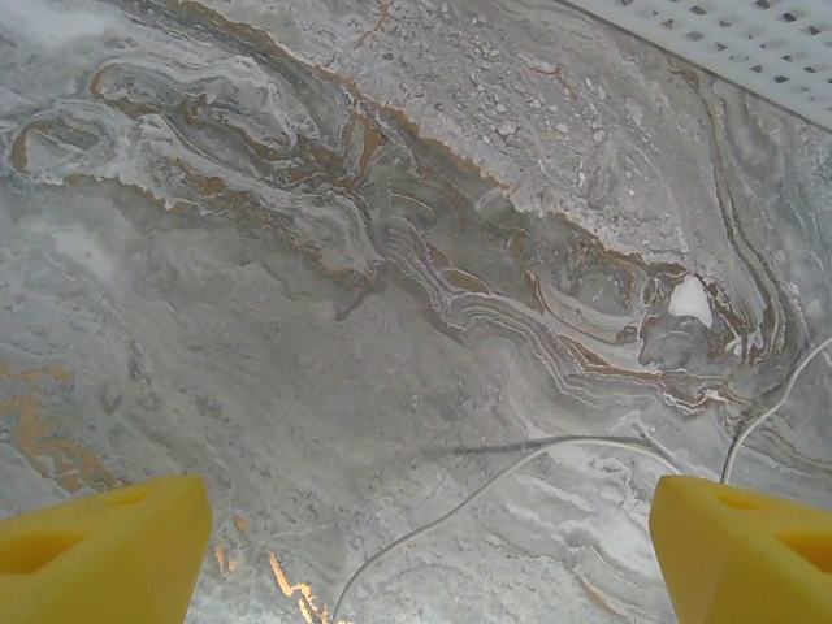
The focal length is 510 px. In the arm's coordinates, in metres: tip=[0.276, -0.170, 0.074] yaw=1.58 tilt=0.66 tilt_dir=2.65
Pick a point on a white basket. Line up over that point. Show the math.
White basket: pixel (770, 46)
Spot straight below the gripper: (357, 457)
Gap right in the picture ≈ 0.131 m
Gap up in the picture ≈ 0.135 m
Picture right, in the arm's axes = (cos(yaw), sin(yaw)) = (cos(1.58), sin(1.58)) = (-0.009, 1.000)
Picture up, in the arm's axes = (-sin(yaw), cos(yaw)) = (-1.000, -0.009)
Move = gap right × picture right + gap up × picture up = 0.131 × (-0.009, 1.000) + 0.135 × (-1.000, -0.009) = (-0.136, 0.130) m
Target = tip + move = (0.276, -0.170) + (-0.136, 0.130) = (0.140, -0.040) m
Distance to move = √((-0.136)² + 0.130²) = 0.188 m
Lined up before moving (within 0.02 m)? 0.188 ≥ 0.02, so no
